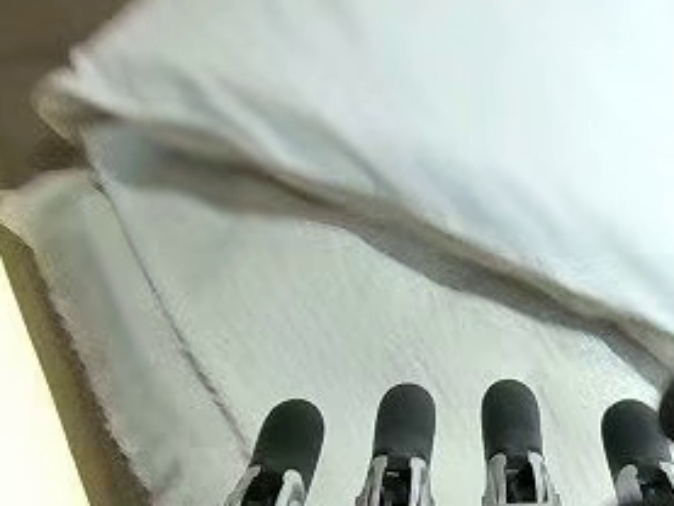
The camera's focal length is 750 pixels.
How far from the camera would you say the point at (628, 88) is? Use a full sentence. The range from the camera to the point at (628, 88) is 0.471 meters.
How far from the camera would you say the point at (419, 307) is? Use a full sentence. The range from the camera to the point at (419, 307) is 0.431 meters.
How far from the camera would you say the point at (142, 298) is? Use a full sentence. The range from the camera to the point at (142, 298) is 0.466 meters.
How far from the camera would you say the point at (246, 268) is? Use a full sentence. The range from the camera to the point at (246, 268) is 0.452 meters.
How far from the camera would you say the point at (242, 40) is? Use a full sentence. The range from the camera to the point at (242, 40) is 0.450 meters.
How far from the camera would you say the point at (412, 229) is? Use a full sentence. The range from the camera to the point at (412, 229) is 0.435 meters.
